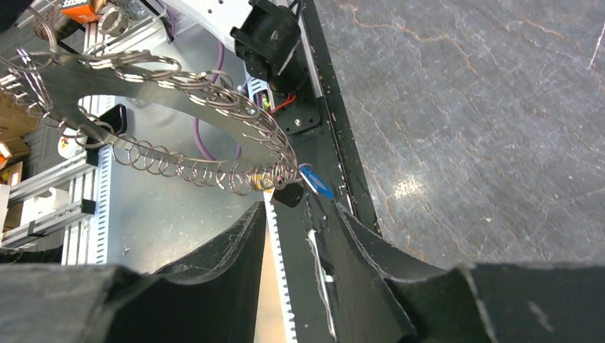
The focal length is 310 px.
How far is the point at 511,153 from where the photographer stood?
14.52 inches

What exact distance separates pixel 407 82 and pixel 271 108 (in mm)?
219

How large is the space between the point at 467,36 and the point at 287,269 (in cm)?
41.6

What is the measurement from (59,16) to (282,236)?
1.37m

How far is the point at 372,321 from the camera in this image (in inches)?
2.43

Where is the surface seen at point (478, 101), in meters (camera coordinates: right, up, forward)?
(0.233, 0.093, 0.401)

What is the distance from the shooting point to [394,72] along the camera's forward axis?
1.508 ft

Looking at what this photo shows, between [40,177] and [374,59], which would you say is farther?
[40,177]

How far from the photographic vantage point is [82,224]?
618mm

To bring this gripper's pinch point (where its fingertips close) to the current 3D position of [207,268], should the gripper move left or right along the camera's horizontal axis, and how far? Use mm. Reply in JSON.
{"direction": "left", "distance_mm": 20}

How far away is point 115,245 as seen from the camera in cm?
56.7

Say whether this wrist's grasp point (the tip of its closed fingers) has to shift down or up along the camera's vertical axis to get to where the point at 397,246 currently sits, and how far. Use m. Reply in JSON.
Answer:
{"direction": "down", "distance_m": 0.076}

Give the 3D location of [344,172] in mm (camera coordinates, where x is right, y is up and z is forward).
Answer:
(63, -1, 445)

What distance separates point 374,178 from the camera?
16.67 inches

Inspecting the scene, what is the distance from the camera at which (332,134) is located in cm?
46.9

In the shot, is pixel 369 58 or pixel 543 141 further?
pixel 369 58

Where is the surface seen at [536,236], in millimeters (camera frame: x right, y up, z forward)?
(260, -70, 335)

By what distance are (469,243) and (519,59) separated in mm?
249

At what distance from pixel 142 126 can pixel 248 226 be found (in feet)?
2.05

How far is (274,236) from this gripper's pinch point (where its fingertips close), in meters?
0.31

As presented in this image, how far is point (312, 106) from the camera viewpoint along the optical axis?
19.14 inches

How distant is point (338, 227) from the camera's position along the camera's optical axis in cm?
11.3

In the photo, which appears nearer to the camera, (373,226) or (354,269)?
(354,269)

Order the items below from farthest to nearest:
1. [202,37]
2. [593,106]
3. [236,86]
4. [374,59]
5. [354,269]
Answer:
[202,37], [236,86], [374,59], [593,106], [354,269]

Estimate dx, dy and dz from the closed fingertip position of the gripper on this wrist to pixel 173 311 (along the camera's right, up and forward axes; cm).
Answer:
(-1.8, -0.4, -10.1)

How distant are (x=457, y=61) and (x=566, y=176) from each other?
19.8 cm

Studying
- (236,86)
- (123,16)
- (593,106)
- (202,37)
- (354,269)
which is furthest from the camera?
(123,16)
